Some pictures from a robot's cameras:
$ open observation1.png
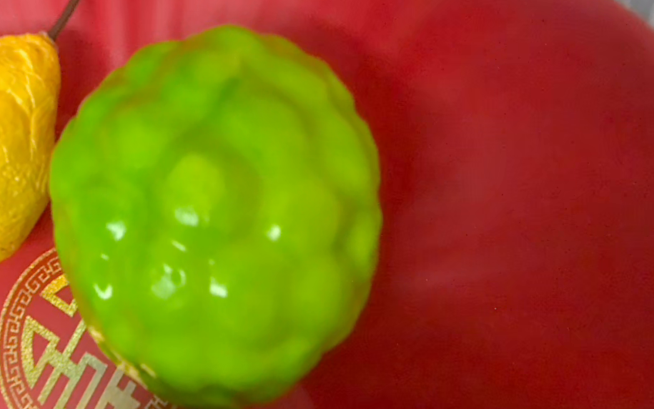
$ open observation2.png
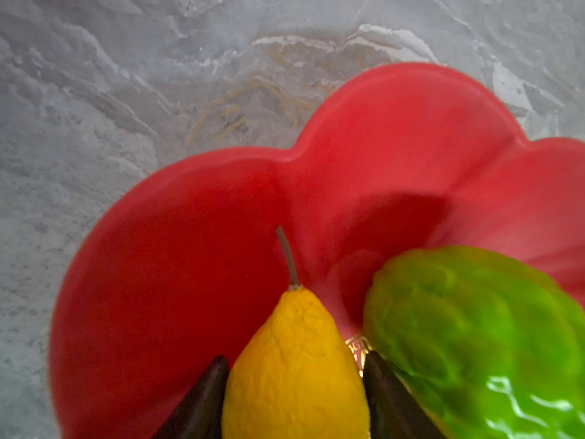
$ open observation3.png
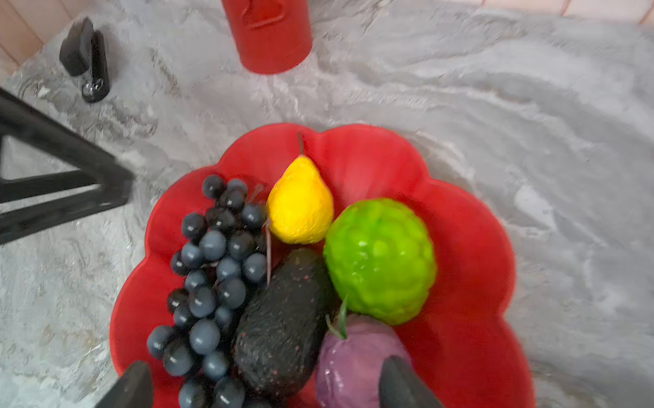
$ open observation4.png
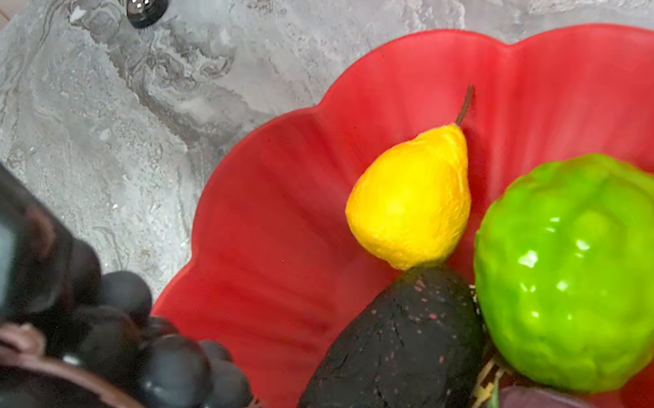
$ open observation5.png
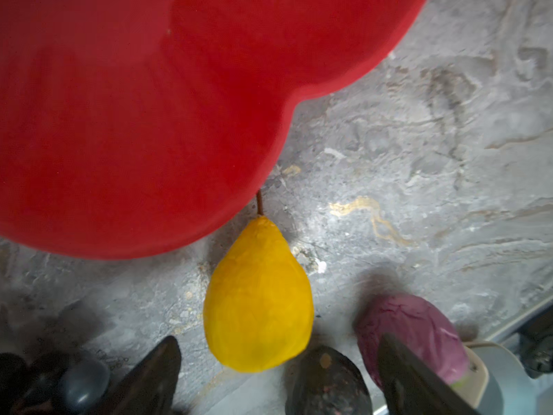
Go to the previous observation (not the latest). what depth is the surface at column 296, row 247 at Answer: Its depth is about 8.4 in.
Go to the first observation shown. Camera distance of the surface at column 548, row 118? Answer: Roughly 4.5 in from the viewpoint.
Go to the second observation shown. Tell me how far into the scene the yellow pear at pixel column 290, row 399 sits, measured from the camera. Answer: About 2.7 in from the camera.
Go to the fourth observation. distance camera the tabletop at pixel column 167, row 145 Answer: Maybe 12.4 in.
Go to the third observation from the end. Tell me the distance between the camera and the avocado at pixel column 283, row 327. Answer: 8.4 in from the camera.
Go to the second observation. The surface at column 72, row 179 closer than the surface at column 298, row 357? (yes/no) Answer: no
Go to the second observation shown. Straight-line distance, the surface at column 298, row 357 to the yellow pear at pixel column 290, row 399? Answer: About 0.4 in.
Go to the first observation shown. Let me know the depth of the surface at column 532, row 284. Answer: It's 4.6 in away.
